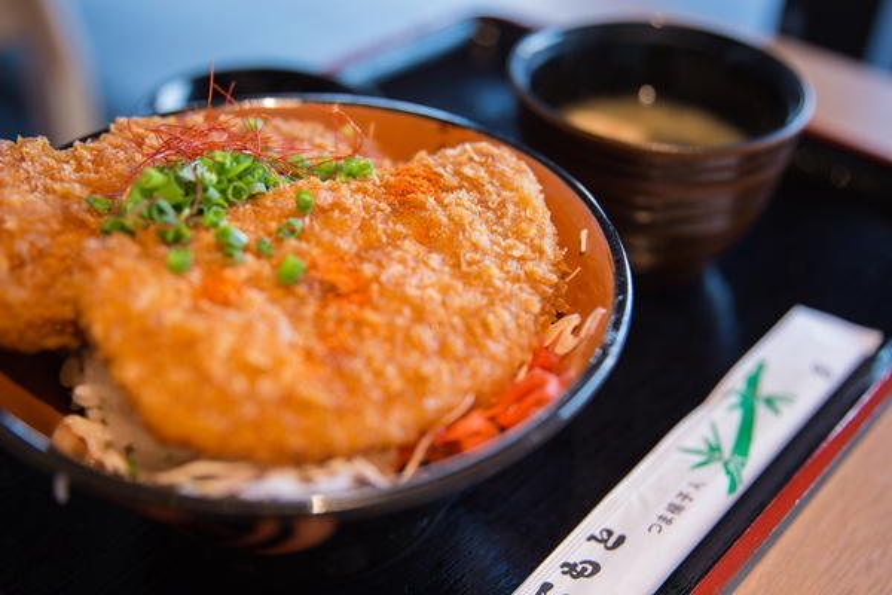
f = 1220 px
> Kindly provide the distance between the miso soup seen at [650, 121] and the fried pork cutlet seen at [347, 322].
234 millimetres.
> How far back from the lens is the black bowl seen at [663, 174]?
419 millimetres.
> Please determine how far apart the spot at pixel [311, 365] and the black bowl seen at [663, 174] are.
163 millimetres.
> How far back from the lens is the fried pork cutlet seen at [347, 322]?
324 millimetres.
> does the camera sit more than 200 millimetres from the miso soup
Yes.
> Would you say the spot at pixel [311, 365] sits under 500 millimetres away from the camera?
Yes.
